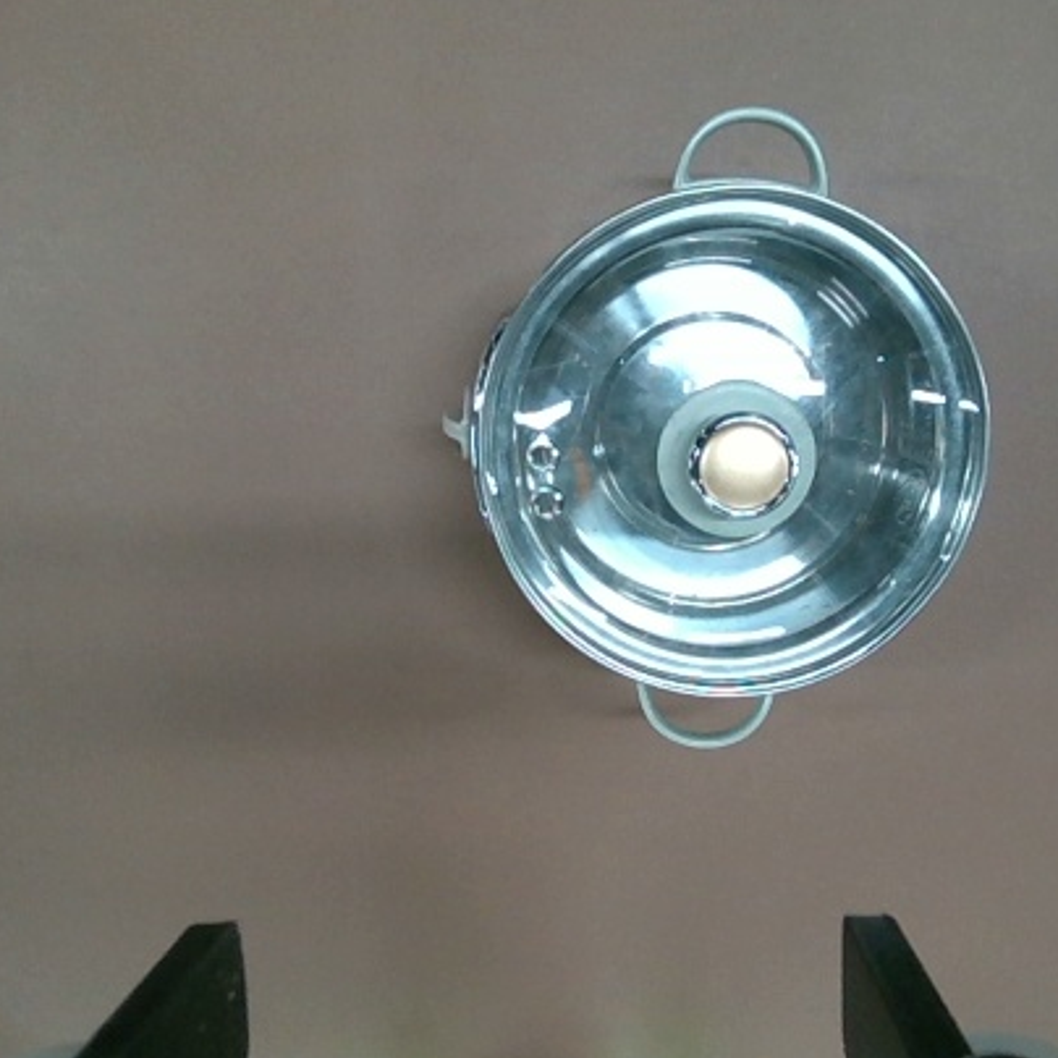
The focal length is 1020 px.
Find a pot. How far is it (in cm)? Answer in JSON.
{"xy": [724, 425], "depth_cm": 43.0}
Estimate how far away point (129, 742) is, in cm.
65.0
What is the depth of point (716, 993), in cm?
68.7
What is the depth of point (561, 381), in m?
0.517
